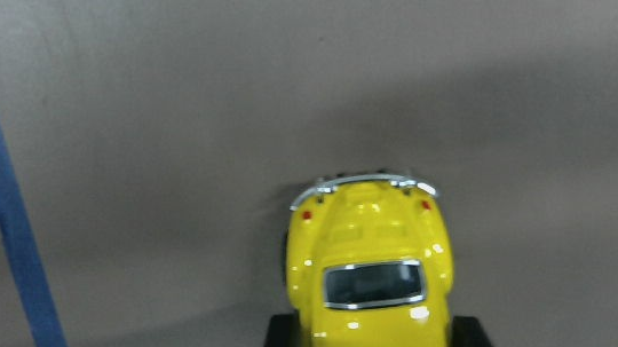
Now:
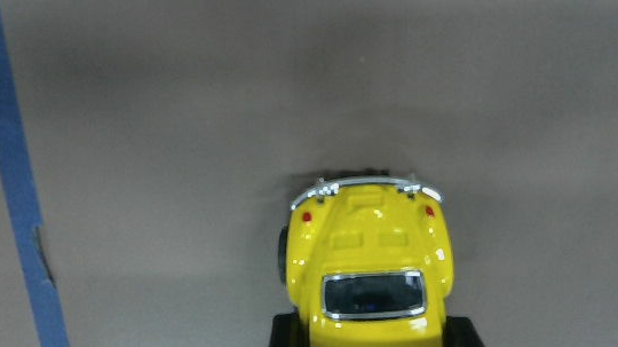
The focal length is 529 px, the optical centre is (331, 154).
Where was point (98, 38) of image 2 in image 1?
[118, 222]
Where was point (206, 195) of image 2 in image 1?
[228, 338]
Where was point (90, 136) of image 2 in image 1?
[120, 305]
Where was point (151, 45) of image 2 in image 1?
[163, 219]
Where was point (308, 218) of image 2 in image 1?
moved
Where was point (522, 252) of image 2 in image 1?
[518, 338]
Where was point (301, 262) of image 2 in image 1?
moved
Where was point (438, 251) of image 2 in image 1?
moved
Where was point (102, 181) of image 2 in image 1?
[135, 342]
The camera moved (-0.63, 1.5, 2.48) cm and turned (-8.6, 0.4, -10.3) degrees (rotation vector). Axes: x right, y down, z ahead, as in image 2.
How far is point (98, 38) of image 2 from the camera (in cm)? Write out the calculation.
Same point in image 1: (118, 222)
Lens distortion: small
With the camera's turn undone = (118, 222) rotated by (8.6, -0.4, 10.3) degrees = (113, 103)
Parallax in y = 103 - 38 = 65 px
Pixels from centre = 103 - 154 = -51 px
Depth = (focal length * move down - pixels from centre * move ahead) / parallax = (529 * 1.5 - (-51) * 2.48) / 65 = (793.5 - (-126.48)) / 65 = 919.98 / 65 = 14.2 cm
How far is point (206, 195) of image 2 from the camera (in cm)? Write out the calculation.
Same point in image 1: (228, 338)
Lens distortion: small
With the camera's turn undone = (228, 338) rotated by (8.6, -0.4, 10.3) degrees = (205, 233)
Parallax in y = 233 - 195 = 38 px
Pixels from centre = 233 - 154 = 79 px
Depth = (focal length * move down - pixels from centre * move ahead) / parallax = (529 * 1.5 - 79 * 2.48) / 38 = (793.5 - 195.92) / 38 = 597.58 / 38 = 15.7 cm
